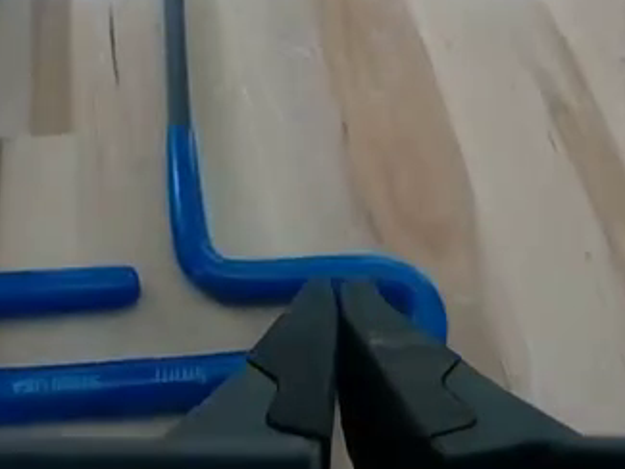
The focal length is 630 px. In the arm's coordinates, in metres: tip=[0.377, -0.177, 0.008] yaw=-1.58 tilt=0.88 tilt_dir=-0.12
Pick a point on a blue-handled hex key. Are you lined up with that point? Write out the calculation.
Blue-handled hex key: pixel (31, 394)
Where the gripper would land if lowered vertically: (321, 341)
Error right in the image ≈ -0.053 m
Error up in the image ≈ -0.012 m
Image right, in the arm's axes = (cos(yaw), sin(yaw)) = (cos(-1.58), sin(-1.58)) = (-0.009, -1.000)
Image up, in the arm's axes = (-sin(yaw), cos(yaw)) = (1.000, -0.009)
Move = error right × image right + error up × image up = -0.053 × (-0.009, -1.000) + (-0.012) × (1.000, -0.009) = (-0.012, 0.053) m
New position = tip + move = (0.377, -0.177) + (-0.012, 0.053) = (0.365, -0.124) m
Distance to move = √((-0.012)² + 0.053²) = 0.054 m
Lined up (within 0.02 m)? 0.054 ≥ 0.02, so no
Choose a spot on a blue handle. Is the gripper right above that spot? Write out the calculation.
Blue handle: pixel (402, 277)
Where the gripper would land if lowered vertically: (321, 341)
Error right in the image ≈ 0.017 m
Error up in the image ≈ 0.012 m
Image right, in the arm's axes = (cos(yaw), sin(yaw)) = (cos(-1.58), sin(-1.58)) = (-0.009, -1.000)
Image up, in the arm's axes = (-sin(yaw), cos(yaw)) = (1.000, -0.009)
Move = error right × image right + error up × image up = 0.017 × (-0.009, -1.000) + 0.012 × (1.000, -0.009) = (0.012, -0.017) m
New position = tip + move = (0.377, -0.177) + (0.012, -0.017) = (0.389, -0.194) m
Distance to move = √(0.012² + (-0.017)²) = 0.021 m
Lined up (within 0.02 m)? 0.021 ≥ 0.02, so no
